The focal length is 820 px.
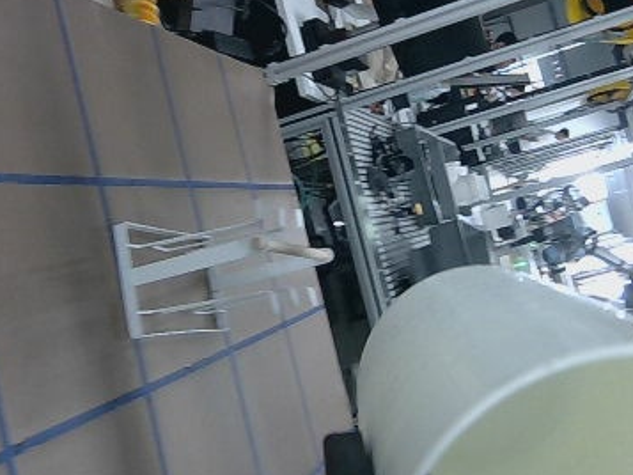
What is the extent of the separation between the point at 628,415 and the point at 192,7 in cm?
125.5

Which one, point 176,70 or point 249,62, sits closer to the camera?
point 176,70

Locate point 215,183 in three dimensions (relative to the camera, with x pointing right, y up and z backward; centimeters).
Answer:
(-15.3, 8.2, -123.5)

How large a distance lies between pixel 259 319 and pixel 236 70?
18.15 inches

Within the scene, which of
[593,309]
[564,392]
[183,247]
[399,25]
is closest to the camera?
[593,309]

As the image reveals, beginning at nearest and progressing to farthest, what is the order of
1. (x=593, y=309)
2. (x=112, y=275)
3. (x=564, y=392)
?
(x=593, y=309) → (x=564, y=392) → (x=112, y=275)

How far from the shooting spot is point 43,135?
838 mm

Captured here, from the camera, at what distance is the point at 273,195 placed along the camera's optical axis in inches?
58.13

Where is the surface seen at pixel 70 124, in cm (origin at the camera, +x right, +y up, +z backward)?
(-26.9, 12.3, -89.0)

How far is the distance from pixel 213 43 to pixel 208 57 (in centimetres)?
6.6

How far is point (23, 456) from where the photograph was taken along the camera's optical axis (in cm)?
70.0

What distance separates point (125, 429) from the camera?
853 millimetres

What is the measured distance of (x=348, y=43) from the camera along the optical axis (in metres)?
1.520

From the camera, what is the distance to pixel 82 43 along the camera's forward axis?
0.960 m

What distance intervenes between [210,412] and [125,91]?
41.8 cm

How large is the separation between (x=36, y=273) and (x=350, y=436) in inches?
26.48

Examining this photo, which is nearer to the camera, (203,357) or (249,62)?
(203,357)

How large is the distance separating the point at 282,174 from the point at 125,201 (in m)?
0.612

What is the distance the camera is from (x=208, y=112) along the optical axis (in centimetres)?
128.0

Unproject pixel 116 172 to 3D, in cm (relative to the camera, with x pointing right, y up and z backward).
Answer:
(-23.7, 7.7, -96.5)

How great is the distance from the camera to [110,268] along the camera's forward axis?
90.0 cm

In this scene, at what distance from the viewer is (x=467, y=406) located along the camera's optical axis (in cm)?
12.4

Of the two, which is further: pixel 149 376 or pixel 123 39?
pixel 123 39
